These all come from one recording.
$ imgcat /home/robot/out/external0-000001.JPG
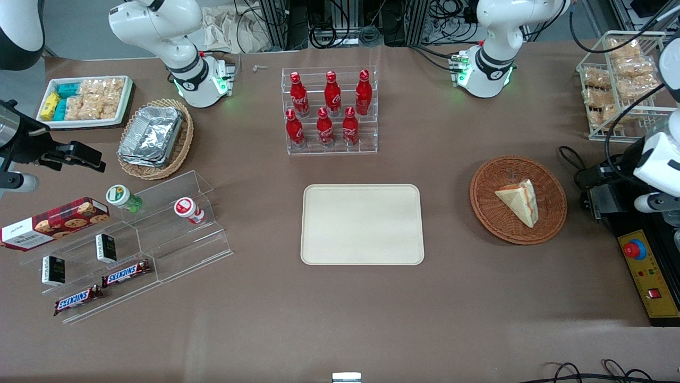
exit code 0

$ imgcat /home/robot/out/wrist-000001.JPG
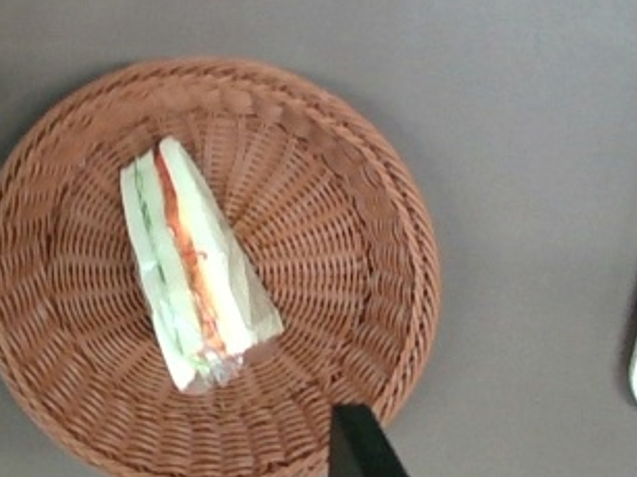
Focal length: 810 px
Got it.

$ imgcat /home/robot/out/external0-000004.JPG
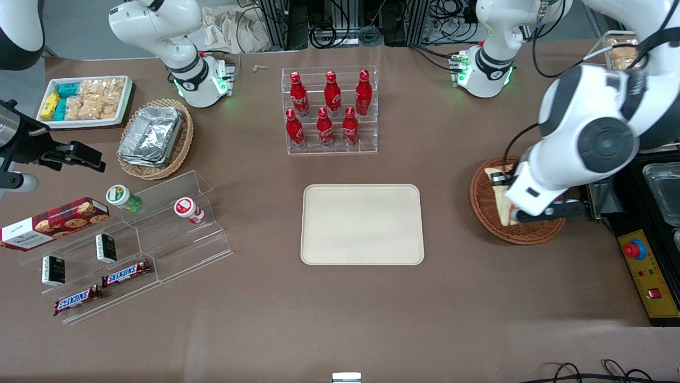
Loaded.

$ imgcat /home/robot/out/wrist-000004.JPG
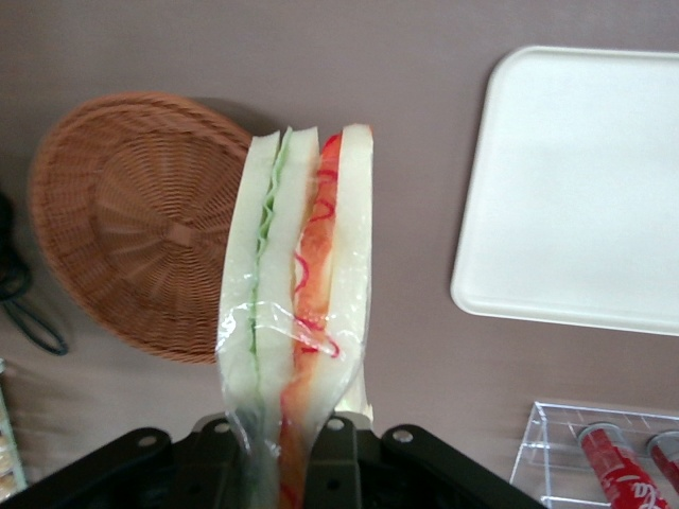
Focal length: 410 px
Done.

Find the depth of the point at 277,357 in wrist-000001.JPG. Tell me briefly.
It's 57.0 cm away.

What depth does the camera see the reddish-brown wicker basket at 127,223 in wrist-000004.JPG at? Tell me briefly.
Somewhere near 45.6 cm.

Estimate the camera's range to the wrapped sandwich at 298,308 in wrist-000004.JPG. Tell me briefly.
It's about 12.3 cm away.

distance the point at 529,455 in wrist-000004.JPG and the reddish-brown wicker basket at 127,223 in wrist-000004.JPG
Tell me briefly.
58.3 cm or so.

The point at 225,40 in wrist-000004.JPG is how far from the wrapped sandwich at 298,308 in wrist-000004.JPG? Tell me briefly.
The distance is about 34.9 cm.

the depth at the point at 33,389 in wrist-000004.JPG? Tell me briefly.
About 61.2 cm from the camera.

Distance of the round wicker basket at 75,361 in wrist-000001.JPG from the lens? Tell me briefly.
55.3 cm from the camera.

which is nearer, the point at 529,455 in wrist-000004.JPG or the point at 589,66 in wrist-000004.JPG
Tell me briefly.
That's the point at 589,66 in wrist-000004.JPG.

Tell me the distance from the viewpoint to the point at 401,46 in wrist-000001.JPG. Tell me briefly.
Roughly 52.4 cm from the viewpoint.

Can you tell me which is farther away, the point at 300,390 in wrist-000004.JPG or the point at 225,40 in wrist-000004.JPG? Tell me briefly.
the point at 225,40 in wrist-000004.JPG

